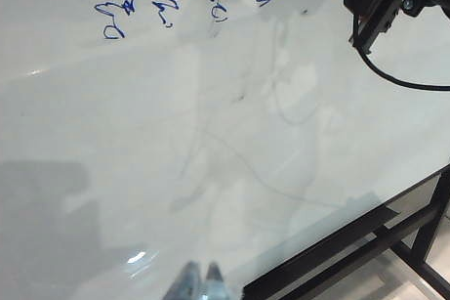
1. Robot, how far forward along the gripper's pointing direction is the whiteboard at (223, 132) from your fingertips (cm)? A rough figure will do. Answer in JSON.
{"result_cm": 37}
